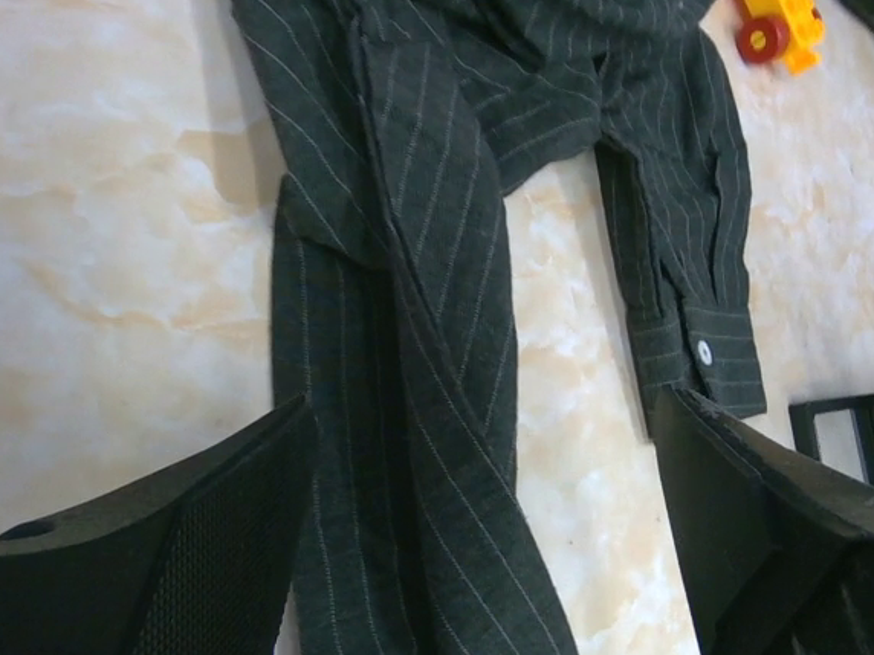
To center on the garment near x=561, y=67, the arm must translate right.
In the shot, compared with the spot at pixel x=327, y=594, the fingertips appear higher.
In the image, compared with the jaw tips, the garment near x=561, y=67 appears higher.
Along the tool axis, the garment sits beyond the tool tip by 16.2 centimeters.
